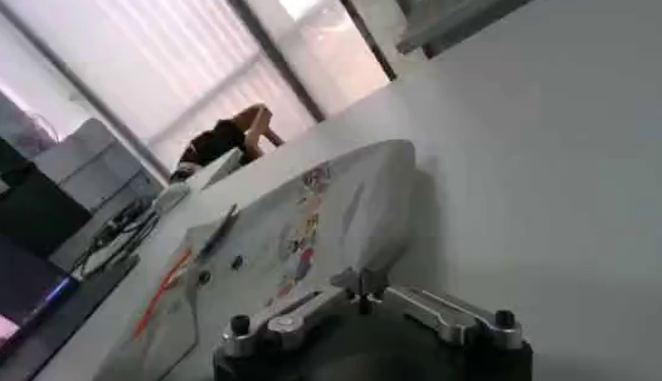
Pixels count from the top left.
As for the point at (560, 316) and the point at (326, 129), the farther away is the point at (326, 129).
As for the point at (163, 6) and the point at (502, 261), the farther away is the point at (163, 6).
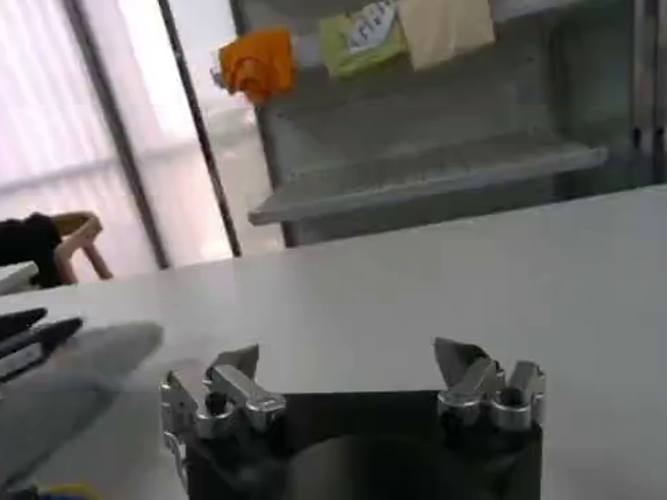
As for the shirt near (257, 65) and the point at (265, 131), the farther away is the point at (265, 131).
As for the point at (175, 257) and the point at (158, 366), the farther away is the point at (175, 257).
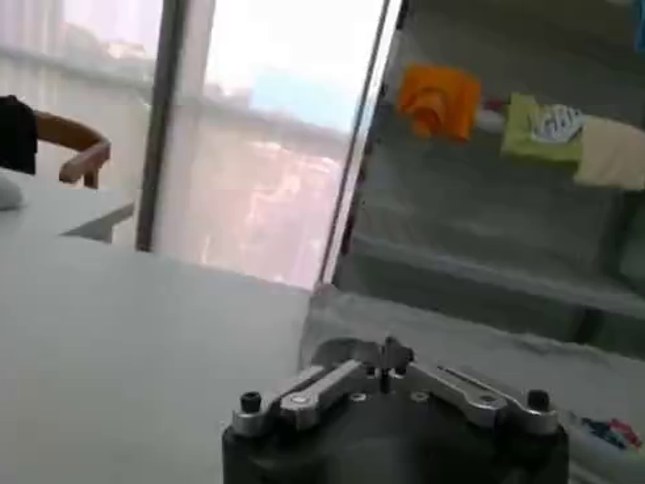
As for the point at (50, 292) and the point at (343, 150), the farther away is the point at (343, 150).
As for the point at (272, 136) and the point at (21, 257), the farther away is the point at (272, 136).
